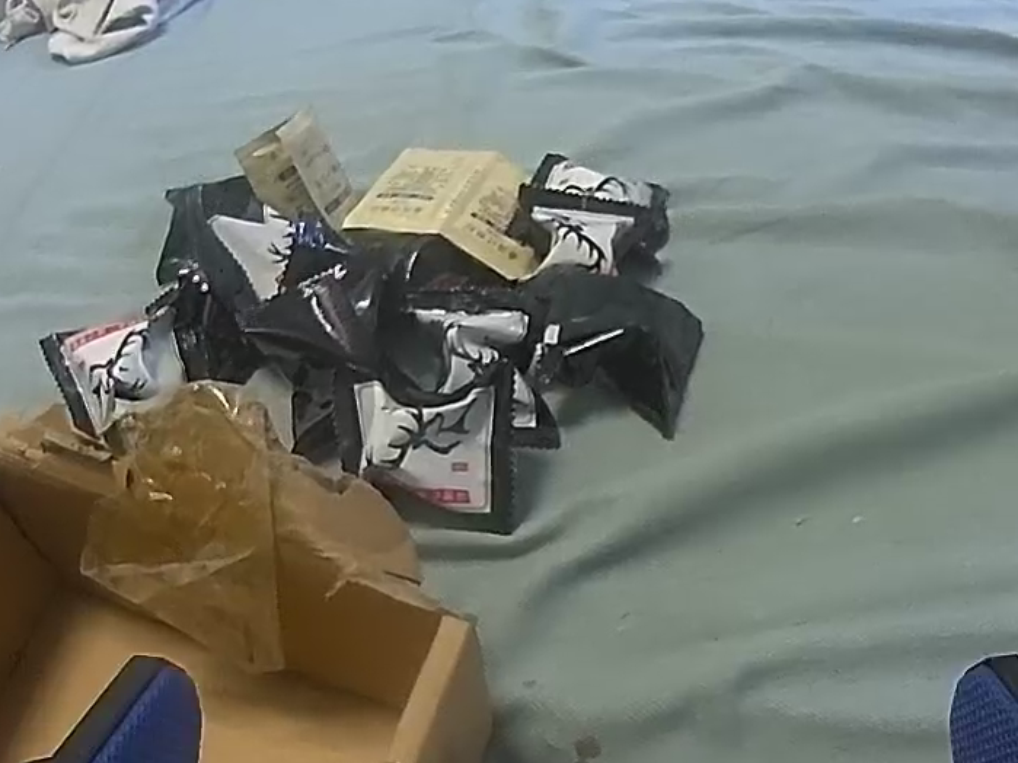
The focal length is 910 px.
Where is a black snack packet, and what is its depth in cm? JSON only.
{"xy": [622, 334], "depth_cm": 34.0}
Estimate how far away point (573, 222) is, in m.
0.374
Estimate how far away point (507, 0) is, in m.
0.626
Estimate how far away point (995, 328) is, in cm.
35.8
